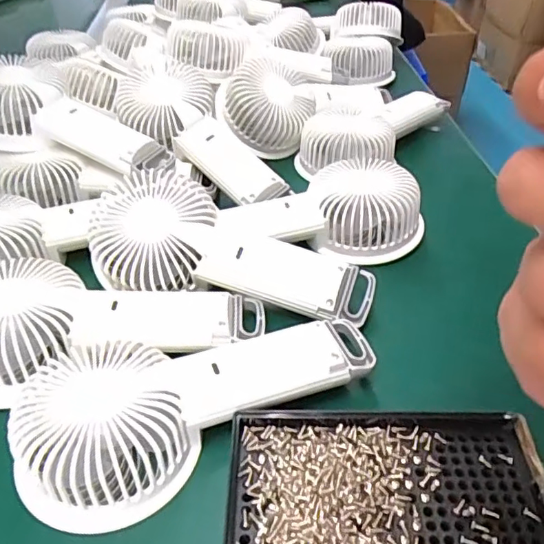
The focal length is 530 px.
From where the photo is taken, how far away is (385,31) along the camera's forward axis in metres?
0.618

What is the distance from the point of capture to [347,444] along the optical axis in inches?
9.77

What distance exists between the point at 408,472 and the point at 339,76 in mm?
383

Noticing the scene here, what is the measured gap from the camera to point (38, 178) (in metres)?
0.398

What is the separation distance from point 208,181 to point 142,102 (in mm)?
83

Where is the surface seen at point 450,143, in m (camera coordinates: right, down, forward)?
(0.174, -0.126, 0.515)

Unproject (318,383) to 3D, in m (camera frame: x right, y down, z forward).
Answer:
(0.024, 0.057, 0.269)

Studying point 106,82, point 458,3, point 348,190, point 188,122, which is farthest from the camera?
point 458,3

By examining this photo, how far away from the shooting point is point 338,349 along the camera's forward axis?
0.911 feet

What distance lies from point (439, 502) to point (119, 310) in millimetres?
191

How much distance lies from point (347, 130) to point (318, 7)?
0.535 metres

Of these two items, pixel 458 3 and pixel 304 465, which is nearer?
pixel 304 465

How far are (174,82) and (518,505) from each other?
14.58 inches

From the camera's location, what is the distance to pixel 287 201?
1.238 feet

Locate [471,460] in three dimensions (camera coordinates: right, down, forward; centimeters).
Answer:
(9.3, 8.8, 24.6)

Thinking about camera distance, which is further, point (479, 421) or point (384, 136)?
point (384, 136)

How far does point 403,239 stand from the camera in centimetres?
37.1

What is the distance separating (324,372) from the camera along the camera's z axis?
0.271m

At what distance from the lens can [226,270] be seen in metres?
0.320

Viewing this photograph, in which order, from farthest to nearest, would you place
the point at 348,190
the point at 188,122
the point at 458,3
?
the point at 458,3 > the point at 188,122 > the point at 348,190

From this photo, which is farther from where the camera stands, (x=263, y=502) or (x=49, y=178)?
(x=49, y=178)

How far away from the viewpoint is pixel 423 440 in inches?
9.89
